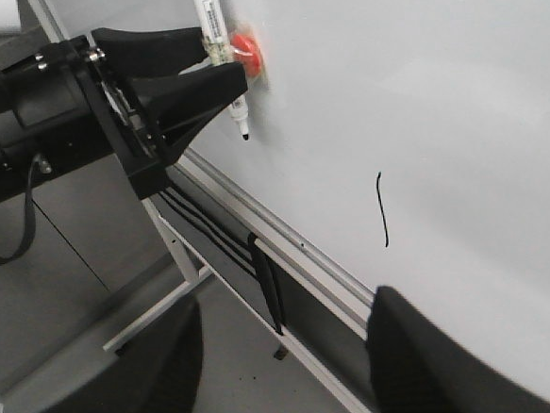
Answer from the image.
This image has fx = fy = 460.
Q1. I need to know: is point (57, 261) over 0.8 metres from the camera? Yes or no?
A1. Yes

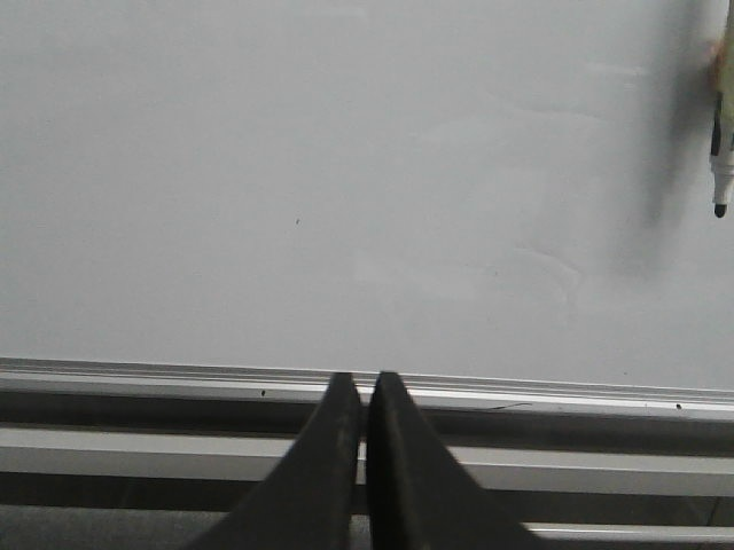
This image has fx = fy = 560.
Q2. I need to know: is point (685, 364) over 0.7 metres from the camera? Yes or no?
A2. No

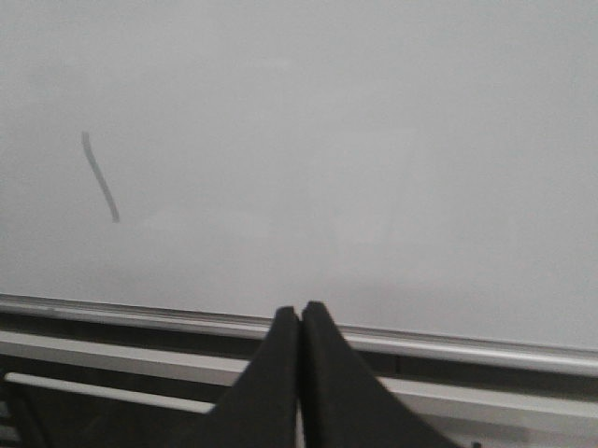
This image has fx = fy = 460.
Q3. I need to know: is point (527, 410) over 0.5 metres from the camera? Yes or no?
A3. No

